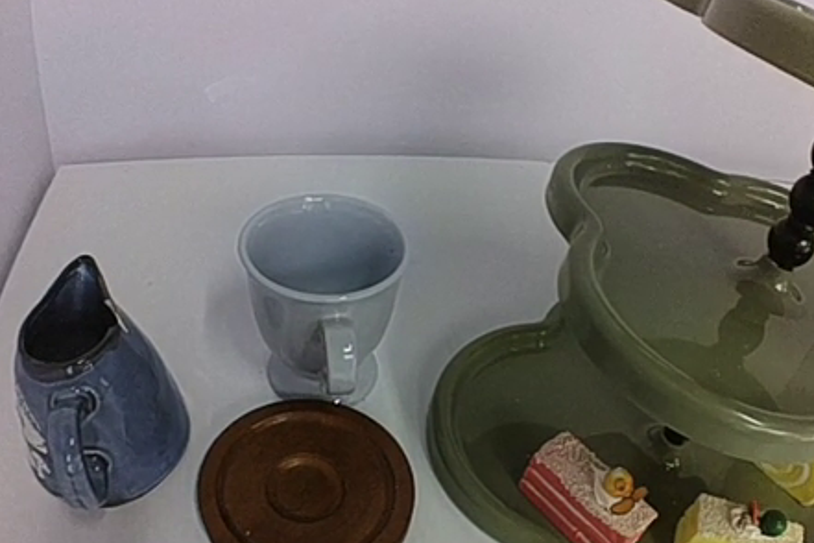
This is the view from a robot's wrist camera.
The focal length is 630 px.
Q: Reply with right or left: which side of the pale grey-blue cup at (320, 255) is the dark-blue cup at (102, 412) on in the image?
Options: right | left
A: left
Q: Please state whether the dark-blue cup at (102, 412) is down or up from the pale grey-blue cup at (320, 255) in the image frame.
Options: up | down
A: down
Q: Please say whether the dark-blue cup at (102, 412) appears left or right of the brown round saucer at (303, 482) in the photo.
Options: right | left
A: left
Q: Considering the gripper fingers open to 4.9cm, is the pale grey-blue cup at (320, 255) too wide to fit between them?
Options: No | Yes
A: Yes
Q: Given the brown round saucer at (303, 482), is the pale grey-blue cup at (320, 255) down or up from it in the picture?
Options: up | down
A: up
